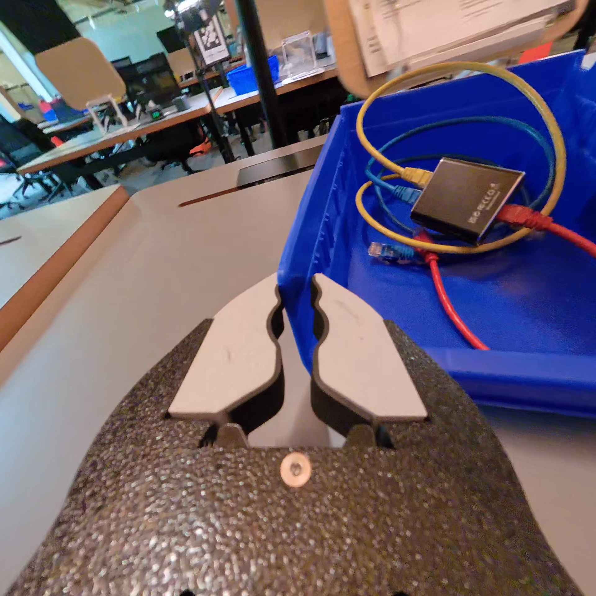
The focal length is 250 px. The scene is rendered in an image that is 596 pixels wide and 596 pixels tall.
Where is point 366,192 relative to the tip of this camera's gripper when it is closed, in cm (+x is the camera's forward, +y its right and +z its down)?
(17.4, 8.7, -12.3)

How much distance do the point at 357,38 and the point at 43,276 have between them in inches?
21.54

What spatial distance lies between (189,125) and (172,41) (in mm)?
2551

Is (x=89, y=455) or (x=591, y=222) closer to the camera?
(x=89, y=455)

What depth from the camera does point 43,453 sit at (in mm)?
193

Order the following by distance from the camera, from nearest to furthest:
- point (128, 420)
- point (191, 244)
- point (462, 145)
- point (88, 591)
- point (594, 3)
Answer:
1. point (88, 591)
2. point (128, 420)
3. point (462, 145)
4. point (191, 244)
5. point (594, 3)

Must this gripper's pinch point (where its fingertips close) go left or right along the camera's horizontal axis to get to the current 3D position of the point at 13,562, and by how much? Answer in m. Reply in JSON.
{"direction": "left", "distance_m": 0.169}

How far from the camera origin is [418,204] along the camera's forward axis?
0.21 meters

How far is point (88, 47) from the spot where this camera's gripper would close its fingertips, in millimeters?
1881

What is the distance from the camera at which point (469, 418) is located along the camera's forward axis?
0.06 metres

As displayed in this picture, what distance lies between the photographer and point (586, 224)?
20.2 cm

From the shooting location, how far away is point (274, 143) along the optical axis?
2.518ft

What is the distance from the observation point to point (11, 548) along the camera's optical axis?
15.4cm

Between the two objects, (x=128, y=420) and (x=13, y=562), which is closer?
(x=128, y=420)

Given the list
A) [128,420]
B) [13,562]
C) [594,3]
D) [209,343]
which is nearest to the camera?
[128,420]

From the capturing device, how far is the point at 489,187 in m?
0.19

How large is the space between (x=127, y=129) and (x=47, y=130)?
328.7 cm

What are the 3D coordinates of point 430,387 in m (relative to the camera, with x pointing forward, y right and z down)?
(0.070, 0.037, 0.025)

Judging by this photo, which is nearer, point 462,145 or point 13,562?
point 13,562

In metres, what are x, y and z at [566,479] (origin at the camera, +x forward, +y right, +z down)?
(0.120, 0.129, 0.087)

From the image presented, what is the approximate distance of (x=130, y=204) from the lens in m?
0.55

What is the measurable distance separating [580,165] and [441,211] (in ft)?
0.40

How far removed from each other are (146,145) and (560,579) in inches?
80.28

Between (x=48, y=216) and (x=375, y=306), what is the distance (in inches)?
28.26

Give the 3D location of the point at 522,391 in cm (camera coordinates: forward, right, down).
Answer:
(11.0, 9.9, 4.1)

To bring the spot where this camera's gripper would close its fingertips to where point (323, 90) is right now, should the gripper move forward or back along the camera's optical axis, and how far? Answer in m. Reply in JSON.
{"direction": "forward", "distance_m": 1.271}

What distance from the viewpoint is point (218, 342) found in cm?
8.3
